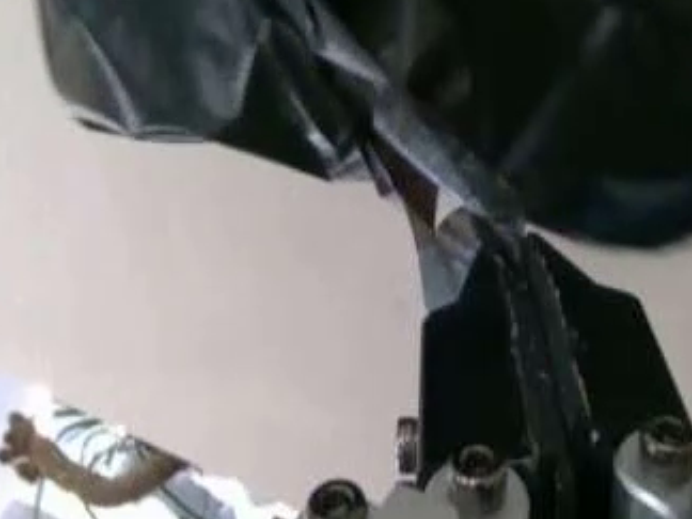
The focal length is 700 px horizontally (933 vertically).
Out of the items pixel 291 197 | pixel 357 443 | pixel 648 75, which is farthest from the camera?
pixel 357 443

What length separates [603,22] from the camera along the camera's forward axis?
0.298 metres

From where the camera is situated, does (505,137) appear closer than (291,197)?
Yes

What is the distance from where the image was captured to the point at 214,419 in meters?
0.665

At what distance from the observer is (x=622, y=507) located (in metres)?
0.085

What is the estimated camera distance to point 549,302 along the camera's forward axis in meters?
0.117

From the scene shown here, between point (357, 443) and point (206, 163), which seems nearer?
point (206, 163)

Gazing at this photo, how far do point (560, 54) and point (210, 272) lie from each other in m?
0.321

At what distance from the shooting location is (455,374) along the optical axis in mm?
107

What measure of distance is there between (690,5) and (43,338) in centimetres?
58.8

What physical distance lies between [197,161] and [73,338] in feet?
0.795

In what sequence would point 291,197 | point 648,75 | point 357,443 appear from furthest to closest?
point 357,443
point 291,197
point 648,75

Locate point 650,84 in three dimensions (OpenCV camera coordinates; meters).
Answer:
(0.140, -0.061, 0.305)

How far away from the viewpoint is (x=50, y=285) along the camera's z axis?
0.621 m

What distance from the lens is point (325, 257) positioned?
50.1cm

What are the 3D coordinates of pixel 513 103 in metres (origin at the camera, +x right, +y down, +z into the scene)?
(0.082, -0.057, 0.331)

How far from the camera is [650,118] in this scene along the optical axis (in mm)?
315

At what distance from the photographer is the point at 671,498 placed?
0.268 ft

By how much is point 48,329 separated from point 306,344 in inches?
10.08

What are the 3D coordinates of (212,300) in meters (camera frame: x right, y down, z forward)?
(-0.104, 0.024, 0.569)

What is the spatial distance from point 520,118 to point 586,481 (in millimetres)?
259

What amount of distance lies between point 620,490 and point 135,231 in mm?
504

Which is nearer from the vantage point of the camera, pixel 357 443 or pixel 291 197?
pixel 291 197
